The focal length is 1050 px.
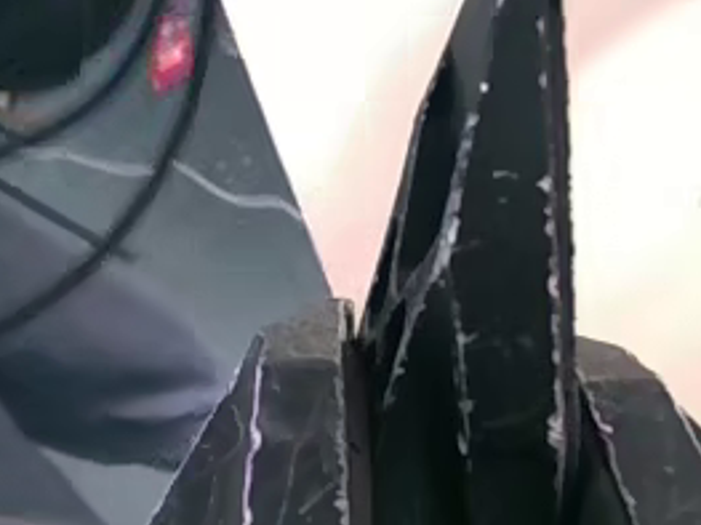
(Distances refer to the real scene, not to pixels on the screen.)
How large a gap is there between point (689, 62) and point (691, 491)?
0.794ft

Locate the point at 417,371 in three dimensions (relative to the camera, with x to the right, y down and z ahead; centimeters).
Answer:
(0.5, 0.8, 7.4)

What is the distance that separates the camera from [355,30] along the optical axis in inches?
15.42

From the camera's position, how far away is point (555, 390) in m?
0.069

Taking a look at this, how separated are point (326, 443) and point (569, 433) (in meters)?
0.016

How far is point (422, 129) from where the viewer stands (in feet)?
0.274

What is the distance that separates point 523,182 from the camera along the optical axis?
70 mm

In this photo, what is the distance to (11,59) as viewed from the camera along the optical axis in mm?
280

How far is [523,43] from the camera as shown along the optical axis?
0.072 meters

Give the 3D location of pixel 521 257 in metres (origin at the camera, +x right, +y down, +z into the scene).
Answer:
(0.011, 0.000, 0.069)

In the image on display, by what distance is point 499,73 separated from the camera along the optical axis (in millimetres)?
71

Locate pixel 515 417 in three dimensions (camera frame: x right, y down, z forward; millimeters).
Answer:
(11, 10, 69)

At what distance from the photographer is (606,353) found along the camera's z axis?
83 mm

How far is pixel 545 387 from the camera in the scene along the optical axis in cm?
6.9
